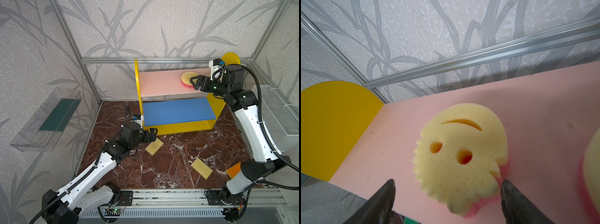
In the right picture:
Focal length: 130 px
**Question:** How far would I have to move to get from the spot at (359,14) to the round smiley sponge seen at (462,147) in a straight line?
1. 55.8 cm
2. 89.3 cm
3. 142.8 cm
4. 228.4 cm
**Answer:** 1

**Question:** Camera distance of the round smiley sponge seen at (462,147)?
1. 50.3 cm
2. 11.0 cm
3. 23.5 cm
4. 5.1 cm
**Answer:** 2

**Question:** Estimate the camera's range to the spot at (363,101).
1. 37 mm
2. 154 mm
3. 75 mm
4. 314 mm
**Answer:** 4

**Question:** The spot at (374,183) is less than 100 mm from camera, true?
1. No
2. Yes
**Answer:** 1

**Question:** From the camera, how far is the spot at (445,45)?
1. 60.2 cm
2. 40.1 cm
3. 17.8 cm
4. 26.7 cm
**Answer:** 2

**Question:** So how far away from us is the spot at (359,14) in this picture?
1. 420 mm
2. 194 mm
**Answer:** 1

